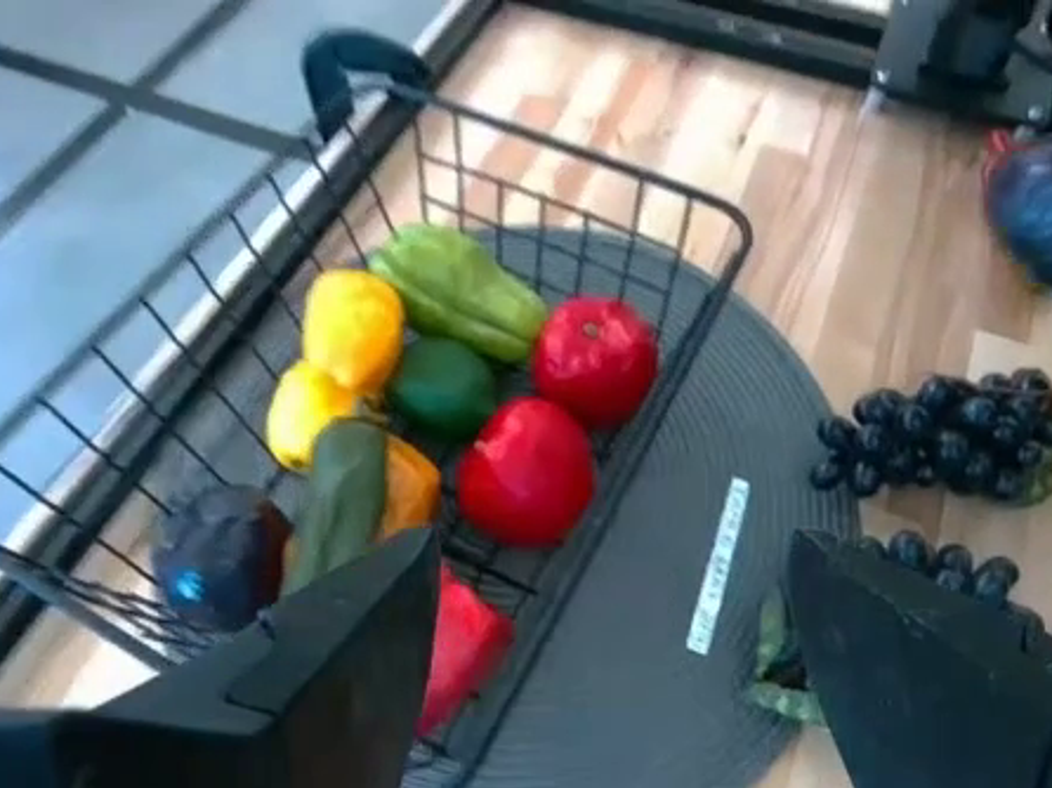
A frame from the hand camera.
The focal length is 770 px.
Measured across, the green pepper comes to 5 centimetres.
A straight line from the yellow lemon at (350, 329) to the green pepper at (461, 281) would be 7 centimetres long.
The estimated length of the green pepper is 10 centimetres.
